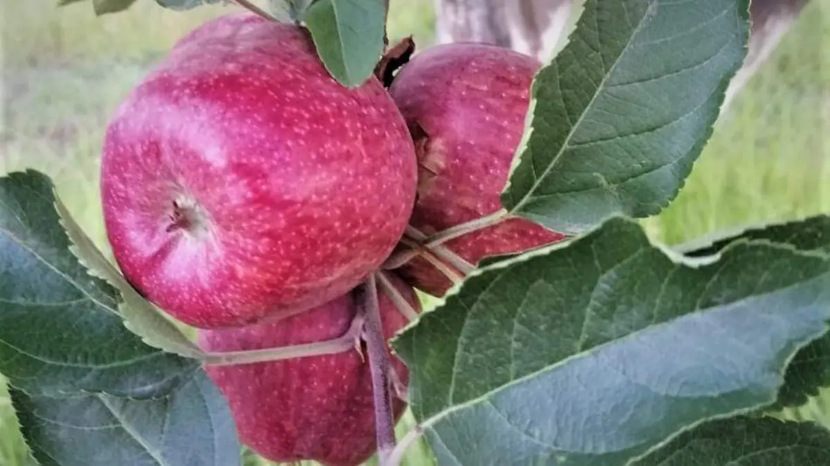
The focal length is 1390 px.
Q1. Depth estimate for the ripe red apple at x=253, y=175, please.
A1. Its depth is about 33.3 centimeters.

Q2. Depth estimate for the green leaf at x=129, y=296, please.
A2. Its depth is about 34.5 centimeters.

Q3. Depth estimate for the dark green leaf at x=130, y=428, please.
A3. Its depth is about 38.4 centimeters.

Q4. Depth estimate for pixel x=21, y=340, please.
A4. Its depth is about 36.3 centimeters.

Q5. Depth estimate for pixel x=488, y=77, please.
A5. Its depth is about 40.1 centimeters.

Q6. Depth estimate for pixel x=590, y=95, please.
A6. Its depth is about 35.2 centimeters.

